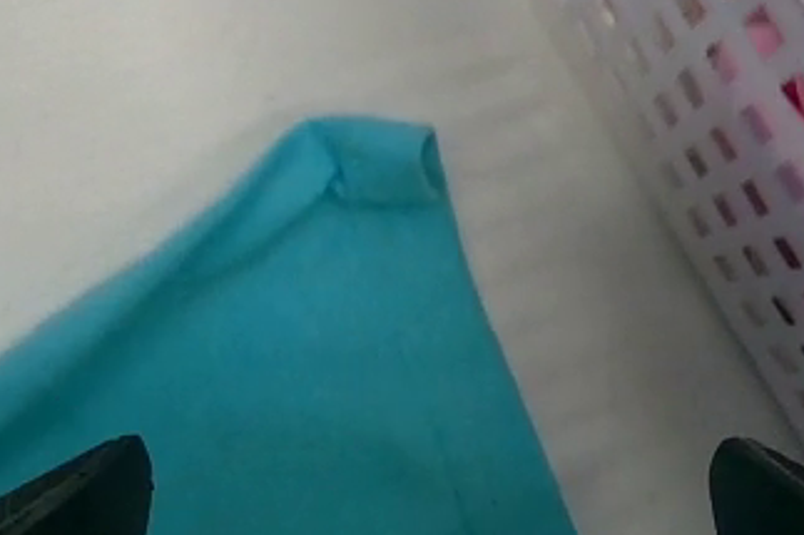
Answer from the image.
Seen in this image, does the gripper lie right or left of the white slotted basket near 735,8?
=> Left.
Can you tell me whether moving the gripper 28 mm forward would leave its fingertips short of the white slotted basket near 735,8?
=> Yes.
